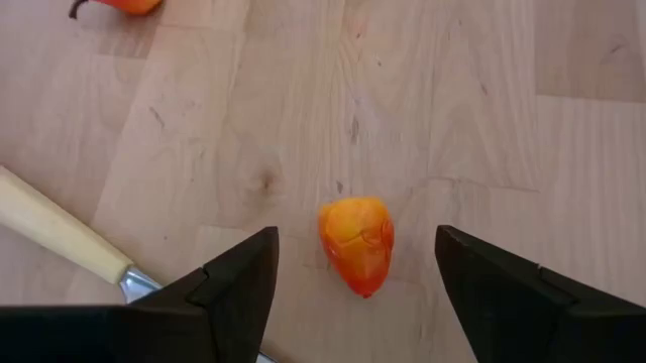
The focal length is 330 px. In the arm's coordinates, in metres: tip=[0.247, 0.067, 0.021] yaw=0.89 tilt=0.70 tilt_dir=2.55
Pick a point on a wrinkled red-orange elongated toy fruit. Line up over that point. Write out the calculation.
Wrinkled red-orange elongated toy fruit: pixel (355, 223)
Where the gripper would land: (355, 239)
Gap right in the picture ~ 0.001 m
Gap up in the picture ~ 0.006 m
Picture right, in the arm's axes = (cos(yaw), sin(yaw)) = (cos(0.89), sin(0.89)) = (0.629, 0.777)
Picture up, in the arm's axes = (-sin(yaw), cos(yaw)) = (-0.777, 0.629)
Move = gap right * picture right + gap up * picture up = 0.001 * (0.629, 0.777) + 0.006 * (-0.777, 0.629) = (-0.004, 0.005) m
New position = tip + move = (0.247, 0.067) + (-0.004, 0.005) = (0.243, 0.072) m
Distance to move = sqrt((-0.004)**2 + 0.005**2) = 0.006 m
Lined up already (within 0.02 m)? 0.006 < 0.02, so yes
